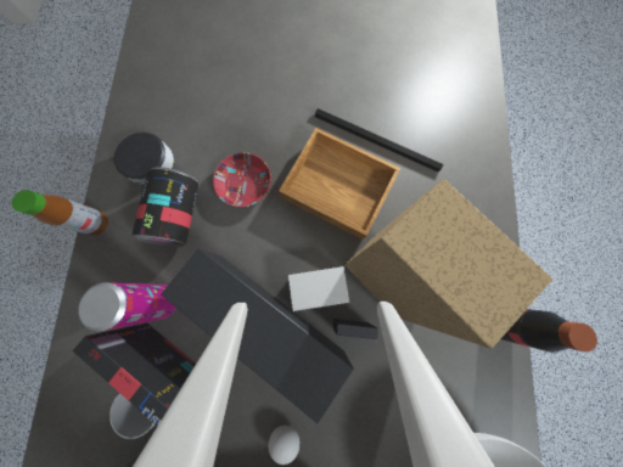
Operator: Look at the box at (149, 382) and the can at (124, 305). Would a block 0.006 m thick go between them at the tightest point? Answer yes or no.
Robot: Yes.
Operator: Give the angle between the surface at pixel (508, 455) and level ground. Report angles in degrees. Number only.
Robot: 57
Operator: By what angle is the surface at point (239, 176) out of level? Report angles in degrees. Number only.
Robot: 0
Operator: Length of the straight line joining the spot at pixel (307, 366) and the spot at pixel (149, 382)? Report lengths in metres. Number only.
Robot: 0.181
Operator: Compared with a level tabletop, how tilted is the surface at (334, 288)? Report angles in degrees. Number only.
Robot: 0
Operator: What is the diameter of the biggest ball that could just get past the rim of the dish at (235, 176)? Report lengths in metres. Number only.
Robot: 0.093
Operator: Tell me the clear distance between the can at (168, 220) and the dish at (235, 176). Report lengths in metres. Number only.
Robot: 0.023
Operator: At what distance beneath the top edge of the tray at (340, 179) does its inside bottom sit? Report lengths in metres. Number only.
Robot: 0.031
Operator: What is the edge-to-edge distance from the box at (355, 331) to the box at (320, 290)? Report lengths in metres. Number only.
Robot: 0.024
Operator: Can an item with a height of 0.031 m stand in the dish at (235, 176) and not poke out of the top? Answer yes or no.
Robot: No.
